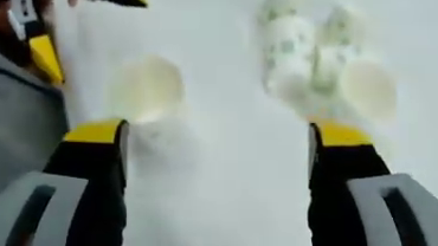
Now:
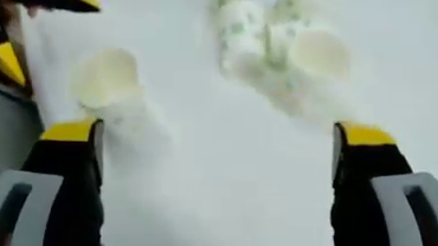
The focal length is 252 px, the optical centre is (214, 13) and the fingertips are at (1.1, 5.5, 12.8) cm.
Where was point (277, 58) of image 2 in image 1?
[324, 83]
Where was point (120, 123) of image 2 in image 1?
[156, 137]
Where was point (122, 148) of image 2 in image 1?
[154, 159]
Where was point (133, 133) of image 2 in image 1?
[167, 146]
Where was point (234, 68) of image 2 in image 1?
[280, 88]
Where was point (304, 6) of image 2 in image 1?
[355, 31]
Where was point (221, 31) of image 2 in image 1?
[270, 47]
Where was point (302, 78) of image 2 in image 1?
[348, 109]
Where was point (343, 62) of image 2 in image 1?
[391, 98]
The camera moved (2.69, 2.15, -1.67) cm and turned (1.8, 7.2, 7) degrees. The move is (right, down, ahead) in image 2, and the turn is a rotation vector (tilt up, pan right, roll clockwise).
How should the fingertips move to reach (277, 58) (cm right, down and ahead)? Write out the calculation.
In image 1: (324, 83)
Lens distortion: too large to triangulate
Estimated depth ≈ 31.0 cm
Right of the camera ≈ 8.0 cm
Down from the camera ≈ 5.7 cm
From the fingertips = (right, down, depth) − fingertips = (8.0, 5.7, 31.0) − (1.1, 5.5, 12.8) = (6.9, 0.2, 18.2) cm
Between the fingers? no
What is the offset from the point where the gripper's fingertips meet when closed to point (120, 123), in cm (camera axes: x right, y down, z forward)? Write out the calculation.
In image 1: (156, 137)
Lens distortion: noticeable, but triangulation still works here
Corrected for the turn = (156, 137) rotated by (-1.8, -7.2, -7) degrees = (137, 160)
Parallax in y = 160 − 123 = 37 px
Pixels from centre = 160 − 13 = 147 px
Depth = (focal length × move down − pixels from centre × move ahead) / parallax = (252 × 2.15 − 147 × (-1.67)) / 37 = (541.8 − (-245.49)) / 37 = 787.29 / 37 = 21.3 cm
Right of the camera ≈ -9.0 cm
Down from the camera ≈ 10.6 cm
From the fingertips = (right, down, depth) − fingertips = (-9.0, 10.6, 21.3) − (1.1, 5.5, 12.8) = (-10.1, 5.1, 8.5) cm
Between the fingers? no
